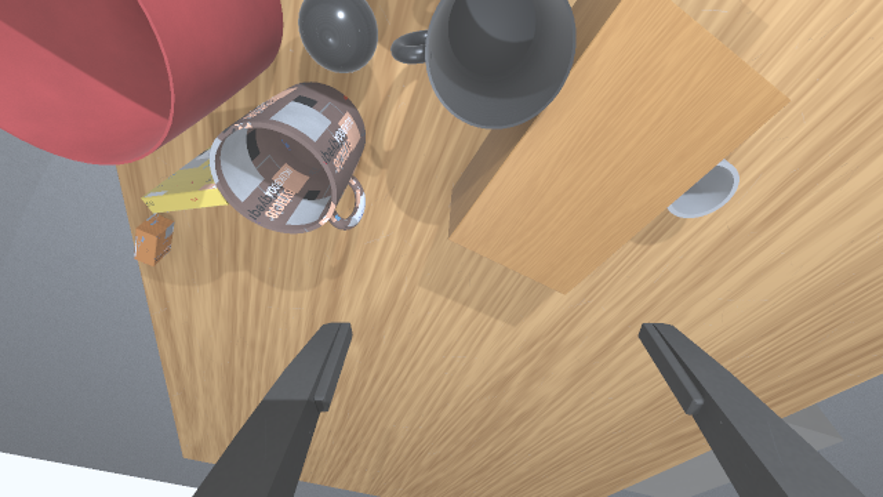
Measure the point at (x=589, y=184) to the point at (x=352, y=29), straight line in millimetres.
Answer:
201 mm
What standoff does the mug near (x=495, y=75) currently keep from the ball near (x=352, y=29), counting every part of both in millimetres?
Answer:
19 mm
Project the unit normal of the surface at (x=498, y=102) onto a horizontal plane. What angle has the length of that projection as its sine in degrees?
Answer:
87 degrees
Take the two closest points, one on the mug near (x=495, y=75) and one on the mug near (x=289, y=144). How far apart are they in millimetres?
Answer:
71 mm
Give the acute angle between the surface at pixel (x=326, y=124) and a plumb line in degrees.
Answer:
1 degree
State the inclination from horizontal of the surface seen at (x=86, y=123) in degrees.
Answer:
88 degrees
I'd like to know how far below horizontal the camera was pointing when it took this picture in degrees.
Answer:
51 degrees
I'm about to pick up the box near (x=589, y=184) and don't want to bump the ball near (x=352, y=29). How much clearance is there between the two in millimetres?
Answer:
117 mm
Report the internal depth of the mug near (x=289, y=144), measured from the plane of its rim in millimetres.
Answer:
99 mm
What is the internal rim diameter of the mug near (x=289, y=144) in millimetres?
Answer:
84 mm
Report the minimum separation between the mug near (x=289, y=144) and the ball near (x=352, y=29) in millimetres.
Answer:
23 mm
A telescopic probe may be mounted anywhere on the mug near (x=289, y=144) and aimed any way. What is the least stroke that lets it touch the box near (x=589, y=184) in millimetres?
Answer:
81 mm
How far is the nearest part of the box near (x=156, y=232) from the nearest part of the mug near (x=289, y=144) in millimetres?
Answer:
189 mm
